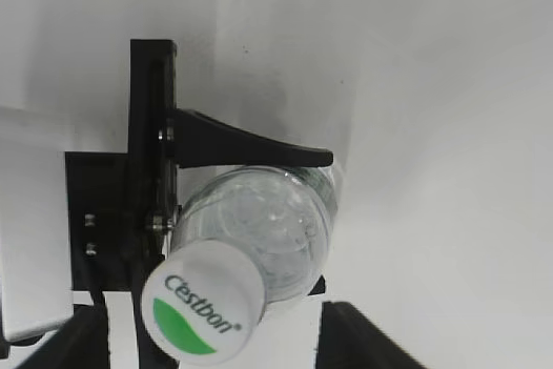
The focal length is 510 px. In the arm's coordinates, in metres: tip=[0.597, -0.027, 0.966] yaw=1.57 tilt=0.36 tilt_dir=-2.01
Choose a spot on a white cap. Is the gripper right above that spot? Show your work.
White cap: pixel (203, 299)
Going straight down, the gripper lands at: (222, 329)
Error right in the picture ≈ -0.005 m
Error up in the picture ≈ 0.007 m
Picture right, in the arm's axes = (cos(yaw), sin(yaw)) = (cos(1.57), sin(1.57)) = (0.001, 1.000)
Picture up, in the arm's axes = (-sin(yaw), cos(yaw)) = (-1.000, 0.001)
Move = error right × picture right + error up × picture up = -0.005 × (0.001, 1.000) + 0.007 × (-1.000, 0.001) = (-0.007, -0.005) m
New position = tip + move = (0.597, -0.027) + (-0.007, -0.005) = (0.590, -0.032) m
Distance to move = √((-0.007)² + (-0.005)²) = 0.009 m
Lined up (within 0.02 m)? 0.009 < 0.02, so yes
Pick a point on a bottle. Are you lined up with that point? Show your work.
Bottle: pixel (252, 233)
Going straight down, the gripper lands at: (222, 329)
Error right in the picture ≈ -0.005 m (measured in the arm's xy plane; from this camera angle, the point appears right of the landing spot)
Error up in the picture ≈ 0.010 m
Picture right, in the arm's axes = (cos(yaw), sin(yaw)) = (cos(1.57), sin(1.57)) = (0.001, 1.000)
Picture up, in the arm's axes = (-sin(yaw), cos(yaw)) = (-1.000, 0.001)
Move = error right × picture right + error up × picture up = -0.005 × (0.001, 1.000) + 0.010 × (-1.000, 0.001) = (-0.010, -0.005) m
New position = tip + move = (0.597, -0.027) + (-0.010, -0.005) = (0.587, -0.032) m
Distance to move = √((-0.010)² + (-0.005)²) = 0.011 m
Lined up (within 0.02 m)? 0.011 < 0.02, so yes
